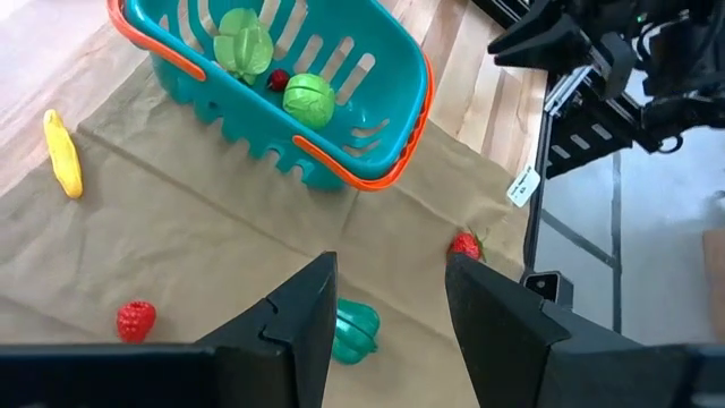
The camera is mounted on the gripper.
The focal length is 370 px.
up-down alignment to the red toy strawberry seen at (134, 317), tool frame = 9.5 centimetres down
up-down alignment to the green toy pepper seen at (358, 319), tool frame = 12.8 centimetres down
up-down alignment to the red berry seen at (278, 79), tool frame = 5.0 centimetres up
end effector tip to the cloth seen at (193, 227) distance = 23.0 centimetres
lateral gap to the green toy pepper seen at (358, 319) = 1.6 centimetres left
the basket seen at (346, 164) offset left or right = 2.4 centimetres left
the red berry seen at (278, 79) left-right relation to gripper = Left
